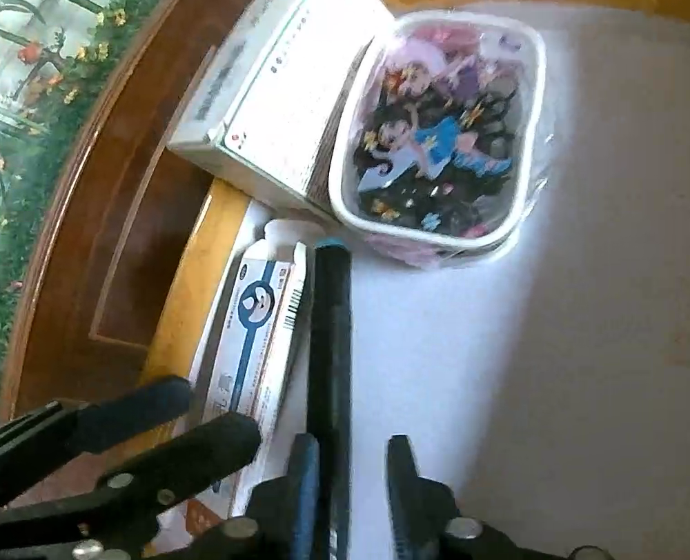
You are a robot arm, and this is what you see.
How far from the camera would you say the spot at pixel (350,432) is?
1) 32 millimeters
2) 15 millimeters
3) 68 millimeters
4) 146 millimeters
4
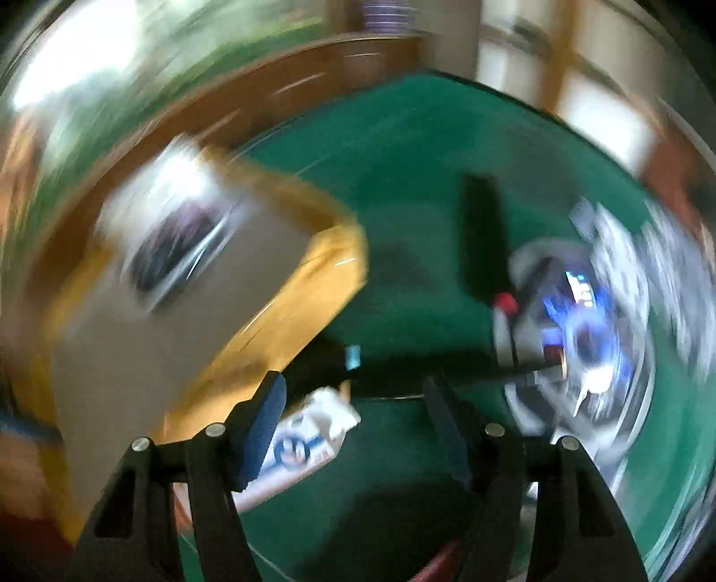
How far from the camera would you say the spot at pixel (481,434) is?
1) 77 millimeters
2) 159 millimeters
1
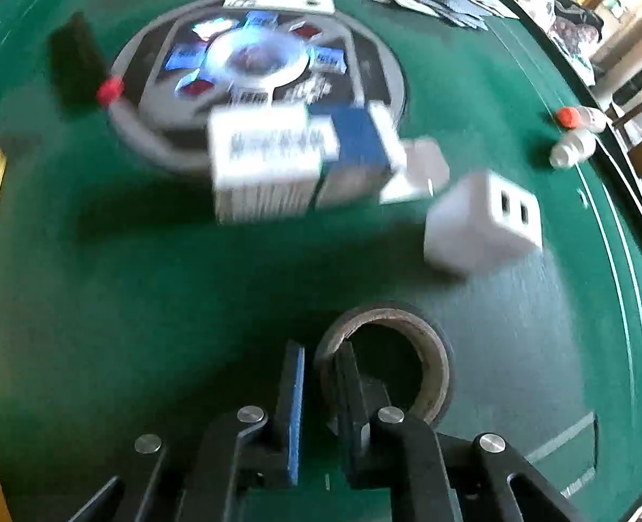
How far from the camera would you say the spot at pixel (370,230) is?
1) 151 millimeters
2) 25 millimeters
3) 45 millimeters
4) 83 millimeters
1
